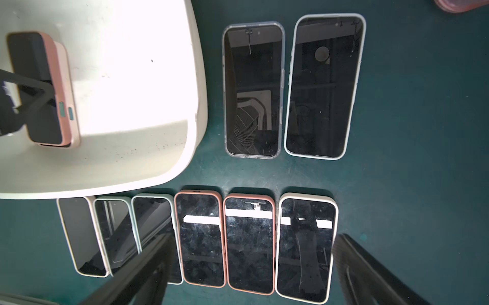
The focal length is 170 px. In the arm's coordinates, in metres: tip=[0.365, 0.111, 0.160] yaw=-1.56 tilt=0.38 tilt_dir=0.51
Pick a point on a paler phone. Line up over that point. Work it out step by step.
Paler phone: at (69, 87)
Going straight down, the gripper lands at: (269, 173)
Offset right in the image ≈ -0.306 m
Offset up in the image ≈ 0.112 m
Image right, in the arm's axes = (cos(yaw), sin(yaw)) = (cos(-1.56), sin(-1.56)) = (0.011, -1.000)
Image up, in the arm's axes = (-sin(yaw), cos(yaw)) = (1.000, 0.011)
Move = offset right × image right + offset up × image up = -0.306 × (0.011, -1.000) + 0.112 × (1.000, 0.011) = (0.109, 0.307) m
Goal = tip + move = (0.365, 0.111) + (0.109, 0.307) = (0.474, 0.418) m
Distance to move = √(0.109² + 0.307²) = 0.326 m
Lined up to begin with (within 0.02 m)? 0.326 ≥ 0.02, so no
